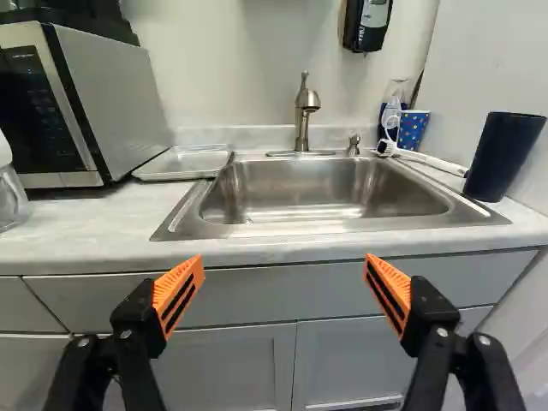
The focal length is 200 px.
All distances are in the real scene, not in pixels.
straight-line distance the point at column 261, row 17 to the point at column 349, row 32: 284 mm
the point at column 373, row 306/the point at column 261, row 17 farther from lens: the point at column 261, row 17
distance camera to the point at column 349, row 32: 639 mm
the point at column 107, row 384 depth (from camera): 105 mm
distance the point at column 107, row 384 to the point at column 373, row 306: 413 mm
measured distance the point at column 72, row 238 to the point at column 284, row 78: 748 mm
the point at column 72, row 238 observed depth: 336 mm
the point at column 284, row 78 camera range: 727 mm
